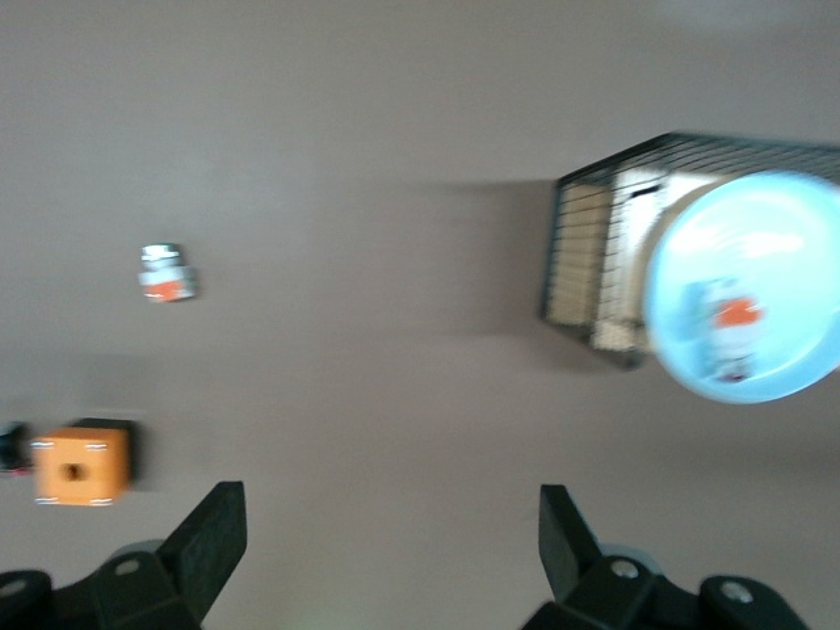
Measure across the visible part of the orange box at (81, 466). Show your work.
True size ≈ 8.5 cm
Opposite edges: (81, 427), (81, 504)
Size in pixels = 504 - 427 = 77 px
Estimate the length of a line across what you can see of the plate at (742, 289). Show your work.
True size ≈ 18.2 cm
Opposite edges: (742, 177), (742, 402)
Size in pixels = 402 - 177 = 225 px
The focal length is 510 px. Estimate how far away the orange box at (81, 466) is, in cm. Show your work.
Distance from the camera = focal length × true size / size in pixels = 510 × 8.5 / 77 = 56.3 cm
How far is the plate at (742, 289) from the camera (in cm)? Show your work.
Distance from the camera = focal length × true size / size in pixels = 510 × 18.2 / 225 = 41.3 cm
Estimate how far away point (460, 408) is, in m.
0.61
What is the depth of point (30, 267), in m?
0.57
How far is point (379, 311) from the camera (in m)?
0.59
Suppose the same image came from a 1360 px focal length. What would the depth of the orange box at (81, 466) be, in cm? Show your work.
Distance from the camera = focal length × true size / size in pixels = 1360 × 8.5 / 77 = 150.1 cm
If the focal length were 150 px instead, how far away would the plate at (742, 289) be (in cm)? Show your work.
Distance from the camera = focal length × true size / size in pixels = 150 × 18.2 / 225 = 12.1 cm
